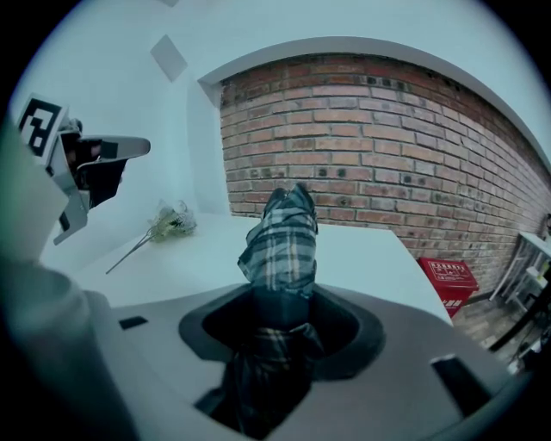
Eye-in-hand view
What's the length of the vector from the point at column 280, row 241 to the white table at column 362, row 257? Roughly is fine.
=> 0.23 metres.
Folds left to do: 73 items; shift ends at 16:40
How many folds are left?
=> 73 items
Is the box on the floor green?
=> No, it's red.
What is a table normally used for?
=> It gives a flat surface for putting things on or working at.
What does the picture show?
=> A fisheye view of a gripper at a plaid fabric item over a white table, with a flower bunch on it and a brick wall behind.
